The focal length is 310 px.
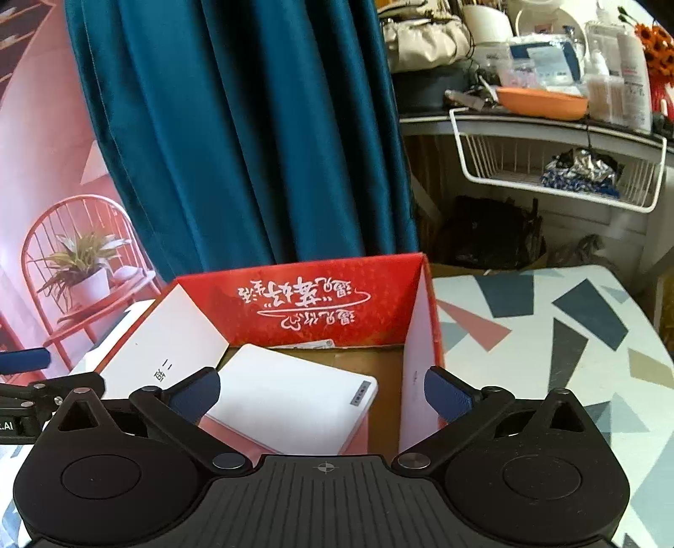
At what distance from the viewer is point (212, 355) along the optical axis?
0.377 m

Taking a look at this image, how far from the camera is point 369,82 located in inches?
15.63

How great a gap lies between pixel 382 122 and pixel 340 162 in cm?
10.3

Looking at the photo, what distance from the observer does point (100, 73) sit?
29.7cm

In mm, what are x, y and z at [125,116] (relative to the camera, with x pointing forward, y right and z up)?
(356, -304, 275)

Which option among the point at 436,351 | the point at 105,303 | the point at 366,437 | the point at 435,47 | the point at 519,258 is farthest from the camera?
the point at 105,303

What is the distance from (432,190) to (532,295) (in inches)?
21.55

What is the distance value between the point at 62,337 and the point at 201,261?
0.644 metres

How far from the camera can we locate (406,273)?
301mm

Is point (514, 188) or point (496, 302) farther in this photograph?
point (514, 188)

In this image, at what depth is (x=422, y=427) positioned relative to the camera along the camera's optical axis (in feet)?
0.593

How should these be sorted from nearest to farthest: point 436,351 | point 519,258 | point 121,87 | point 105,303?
point 436,351 → point 121,87 → point 519,258 → point 105,303

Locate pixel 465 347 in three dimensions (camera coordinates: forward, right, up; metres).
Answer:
(0.342, 0.169, -0.063)

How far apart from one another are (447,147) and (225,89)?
70.8cm

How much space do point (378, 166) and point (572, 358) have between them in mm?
387

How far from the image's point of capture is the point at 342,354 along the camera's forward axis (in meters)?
0.368

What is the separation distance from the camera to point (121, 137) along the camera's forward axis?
0.376 m

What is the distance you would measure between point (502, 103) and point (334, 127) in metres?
0.249

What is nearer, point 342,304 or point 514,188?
point 342,304

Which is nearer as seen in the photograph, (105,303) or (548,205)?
(548,205)

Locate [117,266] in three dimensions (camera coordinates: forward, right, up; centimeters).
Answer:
(82.2, -63.5, 8.8)

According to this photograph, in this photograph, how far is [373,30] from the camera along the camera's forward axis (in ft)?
1.152

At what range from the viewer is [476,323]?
37.1 centimetres
